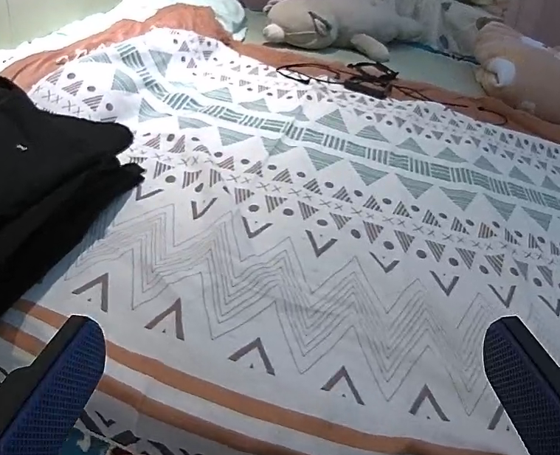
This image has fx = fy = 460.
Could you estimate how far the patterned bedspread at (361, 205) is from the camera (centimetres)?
62 centimetres.
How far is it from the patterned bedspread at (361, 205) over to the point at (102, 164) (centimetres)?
35 centimetres.
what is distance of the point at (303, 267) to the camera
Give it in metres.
0.49 metres.
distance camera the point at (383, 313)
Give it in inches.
18 inches.
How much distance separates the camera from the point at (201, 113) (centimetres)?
77 centimetres.
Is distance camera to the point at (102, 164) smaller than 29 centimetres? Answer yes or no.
No.
